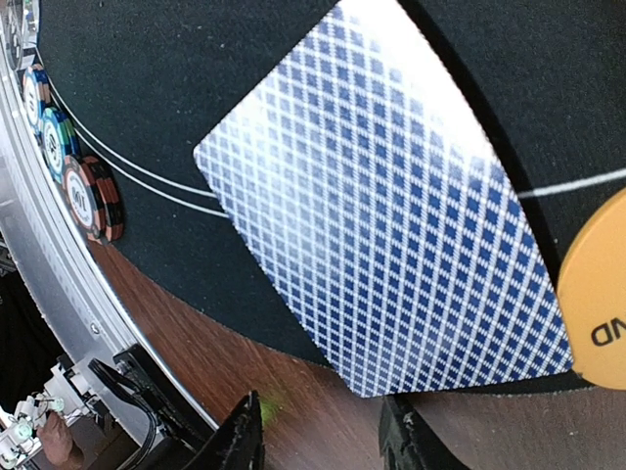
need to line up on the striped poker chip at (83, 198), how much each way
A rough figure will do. About 100 mm left and 54 mm up.
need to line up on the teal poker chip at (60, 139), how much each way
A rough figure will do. About 121 mm left and 79 mm up.
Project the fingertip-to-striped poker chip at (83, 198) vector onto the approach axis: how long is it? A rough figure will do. Approx. 48 mm.
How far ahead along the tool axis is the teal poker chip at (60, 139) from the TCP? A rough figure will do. It's 61 mm.
